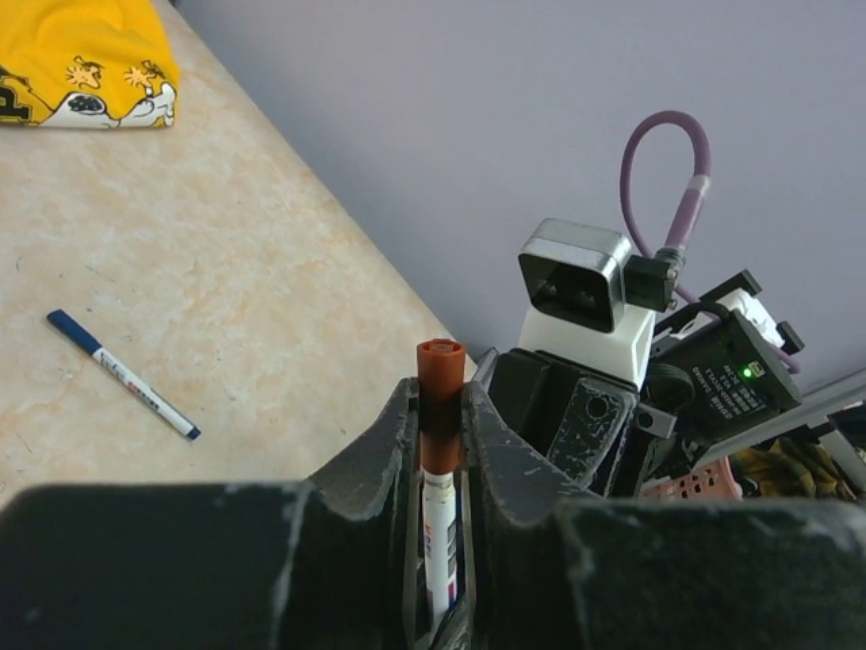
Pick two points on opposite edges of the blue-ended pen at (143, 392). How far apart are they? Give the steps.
Actual size ~ 14.1 cm
Edges: (51, 312), (195, 437)
Apparent size = sqrt((195 - 51)**2 + (437 - 312)**2) = 191 px
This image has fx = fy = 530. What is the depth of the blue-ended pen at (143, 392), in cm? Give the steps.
Distance = focal length * actual size / apparent size = 530 * 14.1 / 191 = 39.1 cm
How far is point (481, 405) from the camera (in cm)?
12.1
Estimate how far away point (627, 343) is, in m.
0.22
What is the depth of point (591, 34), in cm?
61.3
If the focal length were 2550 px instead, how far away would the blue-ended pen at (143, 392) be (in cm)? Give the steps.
Distance = focal length * actual size / apparent size = 2550 * 14.1 / 191 = 188.2 cm
